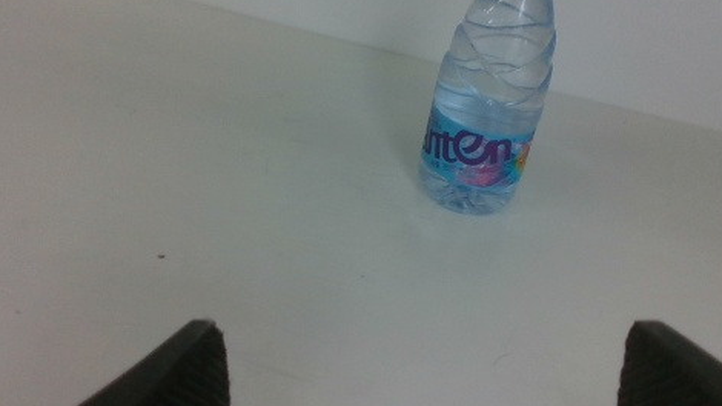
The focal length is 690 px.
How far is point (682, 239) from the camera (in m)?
0.453
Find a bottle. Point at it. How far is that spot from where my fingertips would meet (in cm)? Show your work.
Where the fingertips would meet: at (430, 365), depth ~ 11.9 cm
Bottle: at (492, 80), depth ~ 38.2 cm
Ahead = object depth - fingertip depth = 38.2 - 11.9 = 26.3 cm
Right of the fingertips ~ 4.9 cm
Down from the fingertips ~ -8.6 cm
Total distance = sqrt(ahead**2 + right**2 + down**2) = sqrt(26.3**2 + 4.9**2 + (-8.6)**2) = 28.1 cm
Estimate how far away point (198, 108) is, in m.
0.487
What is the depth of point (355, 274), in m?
0.368
